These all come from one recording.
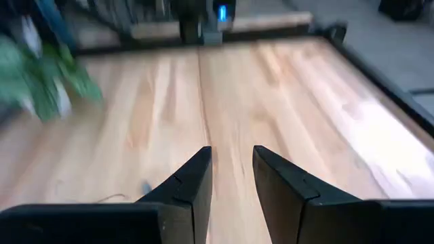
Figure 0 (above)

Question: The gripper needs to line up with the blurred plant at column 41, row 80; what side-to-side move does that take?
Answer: 11.4 inches left.

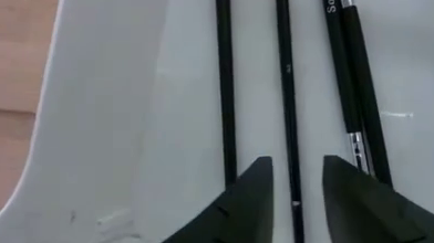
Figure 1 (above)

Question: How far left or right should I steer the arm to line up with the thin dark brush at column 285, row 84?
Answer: 0.2 inches left.

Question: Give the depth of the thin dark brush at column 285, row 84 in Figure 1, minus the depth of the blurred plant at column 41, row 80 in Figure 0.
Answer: -8.2 inches.

